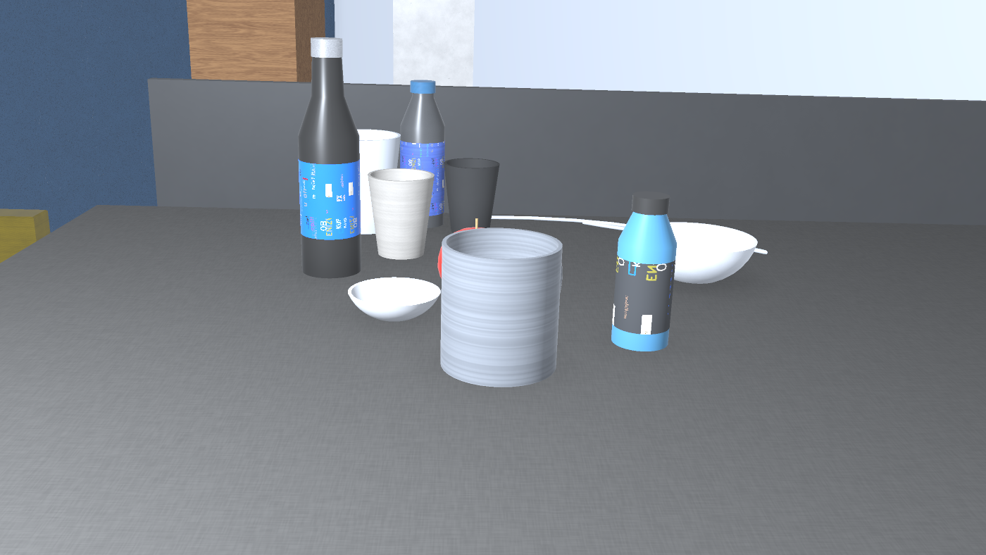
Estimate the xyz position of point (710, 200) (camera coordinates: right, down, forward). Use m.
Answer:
(0.347, -0.123, 1.500)

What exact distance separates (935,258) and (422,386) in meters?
0.69

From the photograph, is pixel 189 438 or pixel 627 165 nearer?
pixel 189 438

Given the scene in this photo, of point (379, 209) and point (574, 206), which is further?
point (574, 206)

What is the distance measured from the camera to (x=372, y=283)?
2.842 ft

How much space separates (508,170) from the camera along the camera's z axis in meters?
1.48

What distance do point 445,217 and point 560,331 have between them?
419 millimetres

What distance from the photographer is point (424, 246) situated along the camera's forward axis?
1028 mm

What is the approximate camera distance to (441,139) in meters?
1.12

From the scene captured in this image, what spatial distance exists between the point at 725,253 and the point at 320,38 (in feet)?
1.45

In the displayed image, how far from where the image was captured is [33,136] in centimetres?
374.9

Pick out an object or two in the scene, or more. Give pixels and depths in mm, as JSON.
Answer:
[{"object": "bottle", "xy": [425, 143], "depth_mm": 1111}, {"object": "cup", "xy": [470, 191], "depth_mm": 1091}]

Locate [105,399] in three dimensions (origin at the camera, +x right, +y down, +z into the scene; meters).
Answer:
(-0.271, 0.086, 0.659)

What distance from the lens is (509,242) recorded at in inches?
29.81

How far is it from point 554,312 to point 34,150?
11.894 ft

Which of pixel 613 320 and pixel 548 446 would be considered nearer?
pixel 548 446

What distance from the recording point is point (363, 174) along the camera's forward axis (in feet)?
3.53

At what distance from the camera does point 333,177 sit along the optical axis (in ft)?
2.99
